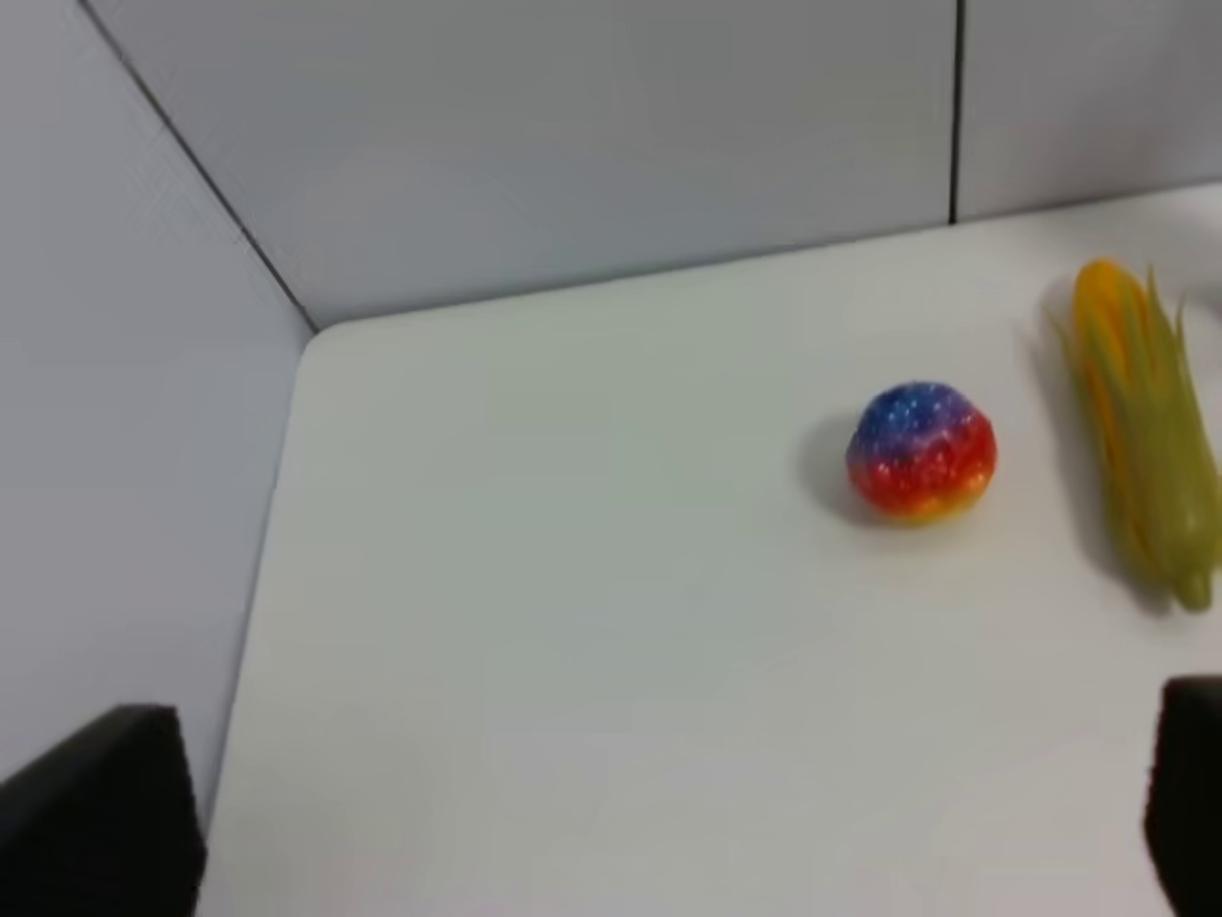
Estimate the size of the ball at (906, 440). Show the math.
Physical size ≈ 6.5 cm
Edge pixels: (867, 405), (974, 501)
Apparent size = √((974 - 867)² + (501 - 405)²) = 144 px
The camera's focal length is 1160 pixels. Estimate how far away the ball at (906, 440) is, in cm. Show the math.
Distance from the camera = focal length × physical size / apparent size = 1160 × 6.5 / 144 = 52.4 cm
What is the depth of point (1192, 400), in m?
0.534
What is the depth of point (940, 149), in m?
0.613
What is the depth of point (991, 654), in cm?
51.9
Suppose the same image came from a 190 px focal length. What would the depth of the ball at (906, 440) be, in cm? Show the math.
Distance from the camera = focal length × physical size / apparent size = 190 × 6.5 / 144 = 8.6 cm
